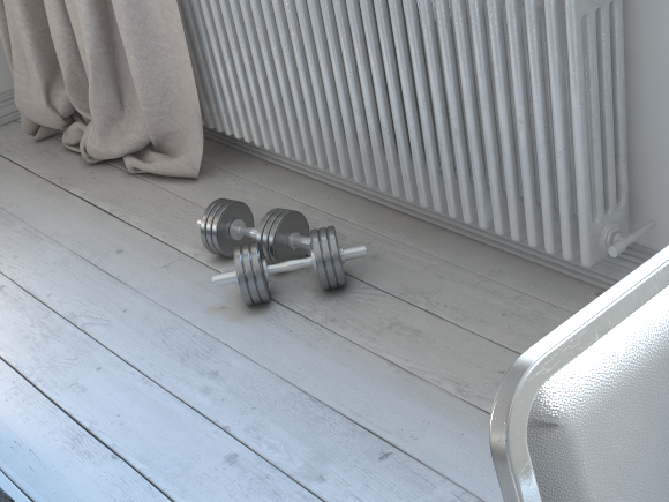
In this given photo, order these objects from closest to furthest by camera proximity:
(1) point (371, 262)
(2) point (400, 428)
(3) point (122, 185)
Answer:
(2) point (400, 428), (1) point (371, 262), (3) point (122, 185)

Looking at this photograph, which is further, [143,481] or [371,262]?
[371,262]

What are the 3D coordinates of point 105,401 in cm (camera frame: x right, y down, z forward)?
(-43, 28, 196)

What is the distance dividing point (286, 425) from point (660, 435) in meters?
1.26

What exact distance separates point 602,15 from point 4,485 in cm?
129

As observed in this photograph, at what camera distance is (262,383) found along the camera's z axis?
6.28ft

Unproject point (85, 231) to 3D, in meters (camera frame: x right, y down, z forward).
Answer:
(-0.62, -0.05, 2.62)

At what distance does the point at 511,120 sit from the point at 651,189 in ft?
0.94

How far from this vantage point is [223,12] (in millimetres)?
2442

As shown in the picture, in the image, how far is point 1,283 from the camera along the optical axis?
8.04 ft

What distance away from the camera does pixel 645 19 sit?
1692 millimetres

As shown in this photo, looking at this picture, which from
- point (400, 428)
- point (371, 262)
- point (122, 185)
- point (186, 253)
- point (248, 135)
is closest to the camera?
point (400, 428)

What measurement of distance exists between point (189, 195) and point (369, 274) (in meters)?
0.70

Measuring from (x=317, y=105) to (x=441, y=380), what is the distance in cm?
77

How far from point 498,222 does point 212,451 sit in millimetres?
704

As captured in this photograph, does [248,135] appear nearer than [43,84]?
Yes

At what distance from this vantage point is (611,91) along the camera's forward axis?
174 centimetres

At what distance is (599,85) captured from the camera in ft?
5.69

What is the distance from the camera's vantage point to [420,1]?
1888 millimetres

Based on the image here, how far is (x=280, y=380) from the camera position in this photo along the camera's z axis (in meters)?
1.91

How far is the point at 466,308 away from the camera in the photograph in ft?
6.57

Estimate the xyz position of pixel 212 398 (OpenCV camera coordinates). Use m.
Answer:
(-0.22, 0.27, 1.90)
